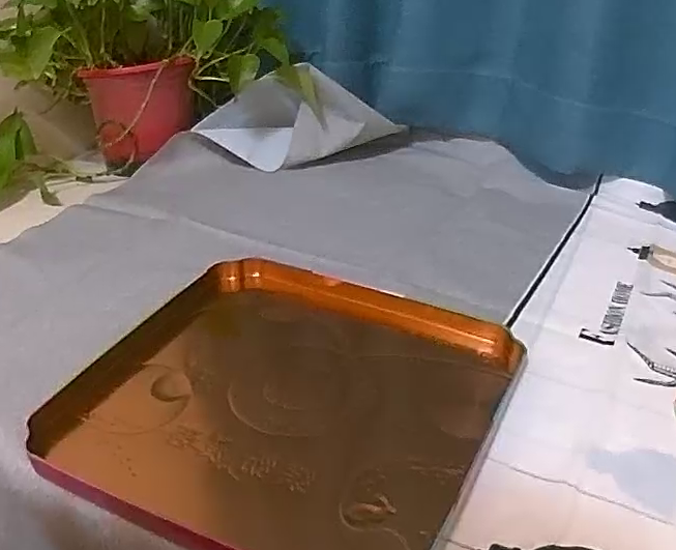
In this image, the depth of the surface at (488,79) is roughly 80.4 cm.
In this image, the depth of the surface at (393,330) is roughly 45.8 cm.
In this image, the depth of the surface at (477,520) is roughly 30.1 cm.
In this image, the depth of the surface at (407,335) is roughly 45.5 cm.
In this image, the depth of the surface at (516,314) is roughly 48.6 cm.
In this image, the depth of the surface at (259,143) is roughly 77.9 cm.
